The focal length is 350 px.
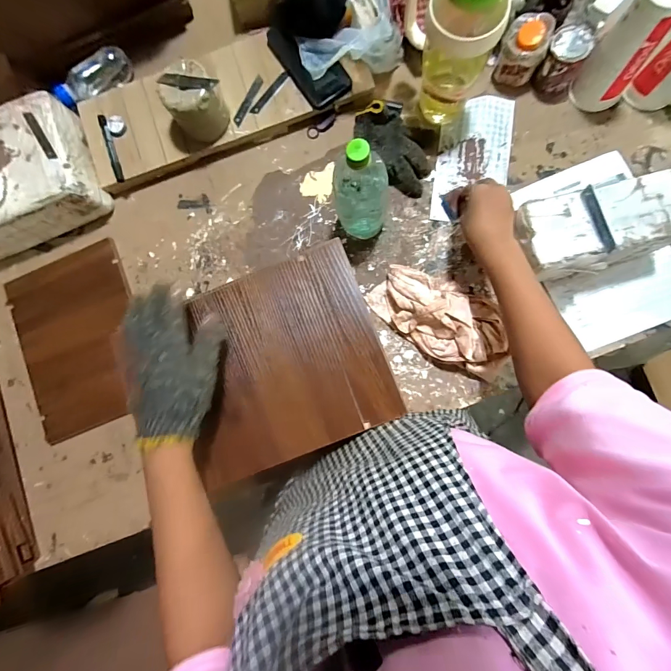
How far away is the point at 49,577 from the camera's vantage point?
1.609 m

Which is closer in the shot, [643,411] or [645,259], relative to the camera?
[643,411]

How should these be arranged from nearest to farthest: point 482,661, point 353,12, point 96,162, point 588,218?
point 482,661 < point 588,218 < point 353,12 < point 96,162

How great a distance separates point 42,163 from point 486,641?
2.744 feet

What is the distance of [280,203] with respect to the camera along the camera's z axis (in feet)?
2.174

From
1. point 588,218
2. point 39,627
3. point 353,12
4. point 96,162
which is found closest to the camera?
point 588,218

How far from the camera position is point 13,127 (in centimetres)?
59.9

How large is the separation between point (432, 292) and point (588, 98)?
0.452m

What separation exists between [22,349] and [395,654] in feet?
2.660

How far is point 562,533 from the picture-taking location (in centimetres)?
21.0

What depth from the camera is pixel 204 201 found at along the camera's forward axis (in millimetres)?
676

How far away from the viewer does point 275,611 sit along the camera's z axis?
25.1 centimetres

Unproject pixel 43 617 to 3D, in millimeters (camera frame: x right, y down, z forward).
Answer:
(-1307, 1260, 1573)

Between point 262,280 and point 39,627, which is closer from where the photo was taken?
point 262,280

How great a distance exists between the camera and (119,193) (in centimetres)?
67.4

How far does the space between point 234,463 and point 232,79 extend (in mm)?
671

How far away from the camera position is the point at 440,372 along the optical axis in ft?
1.978

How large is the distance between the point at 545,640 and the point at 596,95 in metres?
0.801

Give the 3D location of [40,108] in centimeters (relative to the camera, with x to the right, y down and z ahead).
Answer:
(-49.8, -38.4, 59.3)

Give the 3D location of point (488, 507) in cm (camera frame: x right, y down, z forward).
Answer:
(10.3, 11.6, 23.7)

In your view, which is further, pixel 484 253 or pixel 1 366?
pixel 1 366

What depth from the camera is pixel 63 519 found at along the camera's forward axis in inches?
25.76

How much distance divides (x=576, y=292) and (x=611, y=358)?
0.918m
